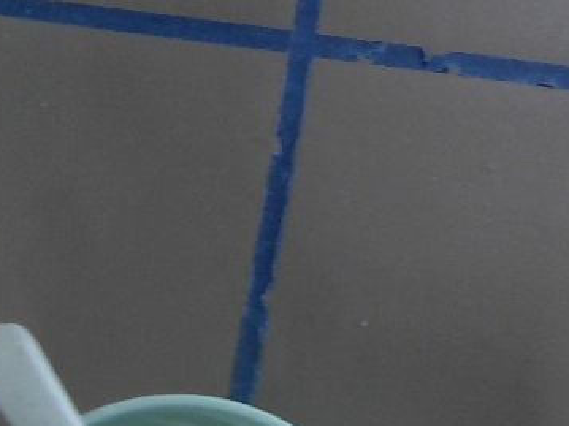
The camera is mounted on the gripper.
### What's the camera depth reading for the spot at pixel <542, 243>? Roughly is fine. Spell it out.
twenty-seven centimetres

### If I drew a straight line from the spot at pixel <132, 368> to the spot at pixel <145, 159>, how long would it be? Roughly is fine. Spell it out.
eight centimetres

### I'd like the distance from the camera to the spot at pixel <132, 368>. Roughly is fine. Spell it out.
twenty-eight centimetres

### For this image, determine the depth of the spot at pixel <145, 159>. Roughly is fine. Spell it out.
thirty centimetres

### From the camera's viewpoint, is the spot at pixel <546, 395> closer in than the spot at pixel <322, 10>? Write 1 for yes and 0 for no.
1

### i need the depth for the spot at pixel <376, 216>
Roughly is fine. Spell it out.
twenty-eight centimetres

